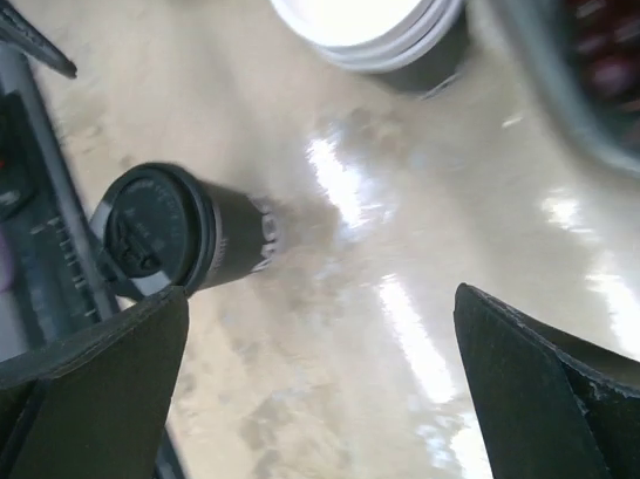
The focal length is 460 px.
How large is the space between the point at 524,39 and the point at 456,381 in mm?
212

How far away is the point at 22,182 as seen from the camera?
502mm

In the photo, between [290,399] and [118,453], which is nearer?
[118,453]

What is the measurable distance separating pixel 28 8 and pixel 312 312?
18.99 inches

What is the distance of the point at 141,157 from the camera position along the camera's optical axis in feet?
1.44

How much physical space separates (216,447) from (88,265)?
226 mm

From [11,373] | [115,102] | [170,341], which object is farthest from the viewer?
[115,102]

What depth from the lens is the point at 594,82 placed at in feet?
0.78

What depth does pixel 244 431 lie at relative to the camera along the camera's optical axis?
15.12 inches

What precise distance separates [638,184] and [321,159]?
20.7 cm

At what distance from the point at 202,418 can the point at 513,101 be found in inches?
13.91

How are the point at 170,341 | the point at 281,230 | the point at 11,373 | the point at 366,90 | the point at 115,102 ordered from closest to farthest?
the point at 11,373, the point at 170,341, the point at 366,90, the point at 281,230, the point at 115,102

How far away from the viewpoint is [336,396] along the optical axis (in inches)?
13.65

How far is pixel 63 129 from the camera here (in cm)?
48.9

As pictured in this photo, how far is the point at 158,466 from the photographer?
426 mm

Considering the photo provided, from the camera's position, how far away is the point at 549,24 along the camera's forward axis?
265 mm

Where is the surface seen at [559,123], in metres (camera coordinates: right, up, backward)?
(0.149, 0.072, -0.283)

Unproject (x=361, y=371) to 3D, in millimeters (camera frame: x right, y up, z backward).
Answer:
(31, -97, -338)

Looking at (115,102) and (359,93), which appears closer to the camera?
(359,93)

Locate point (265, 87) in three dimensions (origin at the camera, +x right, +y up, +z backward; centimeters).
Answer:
(-4.5, 12.5, -37.8)

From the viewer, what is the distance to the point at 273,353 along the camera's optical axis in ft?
1.22

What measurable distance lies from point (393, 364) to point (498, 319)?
22.7 cm

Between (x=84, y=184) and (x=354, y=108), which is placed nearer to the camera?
(x=354, y=108)
